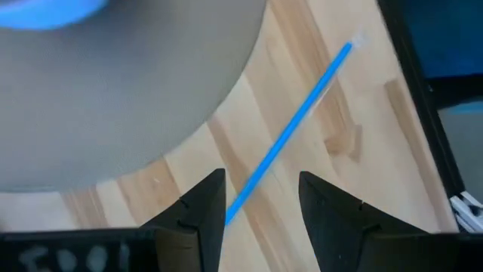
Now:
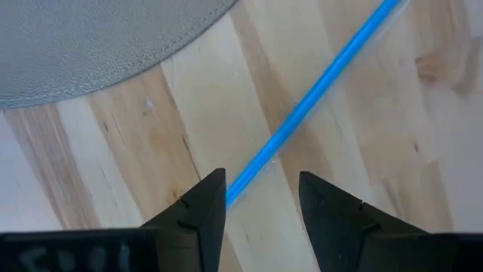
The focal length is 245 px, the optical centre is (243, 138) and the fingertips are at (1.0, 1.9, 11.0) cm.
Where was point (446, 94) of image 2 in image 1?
[345, 160]
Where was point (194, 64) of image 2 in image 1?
[185, 154]
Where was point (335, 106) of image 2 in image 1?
[278, 175]
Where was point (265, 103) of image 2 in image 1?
[232, 175]
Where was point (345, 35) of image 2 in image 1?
[278, 129]
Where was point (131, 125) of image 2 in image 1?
[145, 196]
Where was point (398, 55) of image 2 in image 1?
[312, 140]
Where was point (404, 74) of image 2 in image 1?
[318, 151]
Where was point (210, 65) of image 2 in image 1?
[196, 154]
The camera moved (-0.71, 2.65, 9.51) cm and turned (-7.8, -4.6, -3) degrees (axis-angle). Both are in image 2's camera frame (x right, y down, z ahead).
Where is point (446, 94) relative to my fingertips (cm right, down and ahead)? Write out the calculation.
Same point in image 1: (345, 160)
Lens distortion: small
Corrected for the turn = (345, 160) rotated by (7.8, 4.6, 3) degrees = (368, 133)
Parallax in x = 368 - 446 = -78 px
Pixels from centre = 368 - 243 = 125 px
Depth = (focal length · move right - pixels from centre · move ahead) / parallax = (245 · (-0.71) - 125 · 9.51) / (-78) = (-173.95 - 1188.75) / (-78) = -1362.7 / (-78) = 17.5 cm
Right of the camera ≈ 14.7 cm
Down from the camera ≈ -3.2 cm
From the fingertips = (right, down, depth) - fingertips = (14.7, -3.2, 17.5) - (1.0, 1.9, 11.0) = (13.7, -5.1, 6.5) cm
Between the fingers? no
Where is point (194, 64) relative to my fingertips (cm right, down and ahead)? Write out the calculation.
Same point in image 1: (185, 154)
Lens distortion: small
Corrected for the turn = (185, 154) rotated by (7.8, 4.6, 3) degrees = (206, 118)
Parallax in y = 118 - 64 = 54 px
Pixels from centre = 118 - 138 = -20 px
Depth = (focal length · move down - pixels from centre · move ahead) / parallax = (245 · 2.65 - (-20) · 9.51) / 54 = (649.25 - (-190.2)) / 54 = 839.45 / 54 = 15.5 cm
Right of the camera = (x - centre x) · depth / focal length = (194 - 243) · 15.5 / 245 = -3.1 cm
Down from the camera = (y - centre y) · depth / focal length = (64 - 138) · 15.5 / 245 = -4.7 cm
From the fingertips = (right, down, depth) - fingertips = (-3.1, -4.7, 15.5) - (1.0, 1.9, 11.0) = (-4.1, -6.6, 4.5) cm
Between the fingers? no
